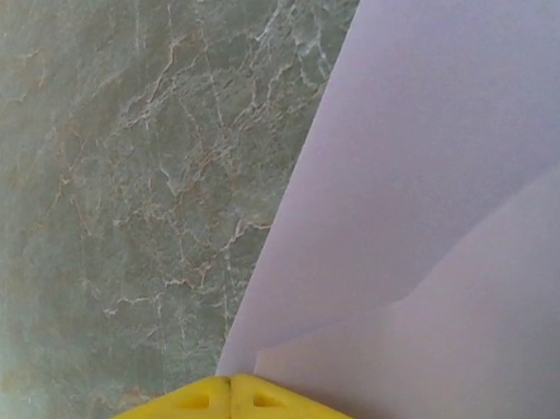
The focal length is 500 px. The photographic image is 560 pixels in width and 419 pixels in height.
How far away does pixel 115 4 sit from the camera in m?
0.17

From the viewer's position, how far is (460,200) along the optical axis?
0.07 meters

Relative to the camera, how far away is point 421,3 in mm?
76

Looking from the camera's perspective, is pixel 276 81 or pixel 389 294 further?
pixel 276 81

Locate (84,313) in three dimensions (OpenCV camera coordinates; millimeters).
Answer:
(-76, 40, 185)

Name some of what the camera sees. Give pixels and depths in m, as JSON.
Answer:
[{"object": "lilac sheet", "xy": [458, 168], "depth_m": 0.071}]

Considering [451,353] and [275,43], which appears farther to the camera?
[275,43]

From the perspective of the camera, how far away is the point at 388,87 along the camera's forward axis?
0.08 m

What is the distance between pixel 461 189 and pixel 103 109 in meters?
0.14

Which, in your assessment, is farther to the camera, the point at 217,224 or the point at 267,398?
the point at 217,224

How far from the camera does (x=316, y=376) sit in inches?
3.48

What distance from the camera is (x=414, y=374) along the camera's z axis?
2.95 inches

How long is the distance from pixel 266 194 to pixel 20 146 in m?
0.23

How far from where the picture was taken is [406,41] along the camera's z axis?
0.08 metres

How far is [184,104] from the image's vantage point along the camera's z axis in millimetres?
130

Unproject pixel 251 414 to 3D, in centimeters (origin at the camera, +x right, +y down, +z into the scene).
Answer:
(-0.4, 3.1, 7.4)

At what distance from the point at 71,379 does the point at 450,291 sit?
0.573 ft

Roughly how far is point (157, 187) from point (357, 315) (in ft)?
0.26
